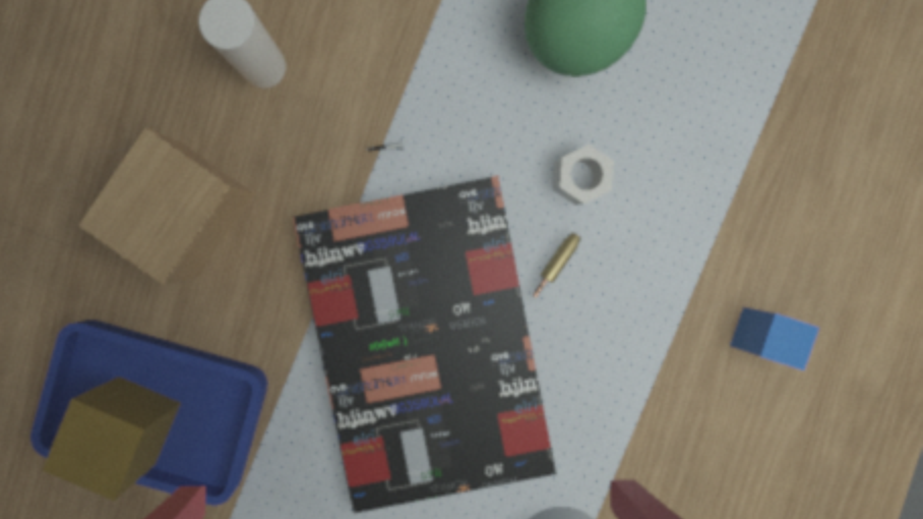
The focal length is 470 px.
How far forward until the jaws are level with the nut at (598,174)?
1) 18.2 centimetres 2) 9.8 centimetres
1)
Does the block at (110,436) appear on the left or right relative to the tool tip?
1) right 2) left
2)
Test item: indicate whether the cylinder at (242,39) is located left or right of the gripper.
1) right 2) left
2)
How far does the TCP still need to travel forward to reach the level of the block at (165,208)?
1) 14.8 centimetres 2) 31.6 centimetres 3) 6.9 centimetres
1)
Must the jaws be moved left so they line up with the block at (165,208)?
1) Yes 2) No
1)
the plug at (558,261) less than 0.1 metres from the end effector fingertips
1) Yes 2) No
2)
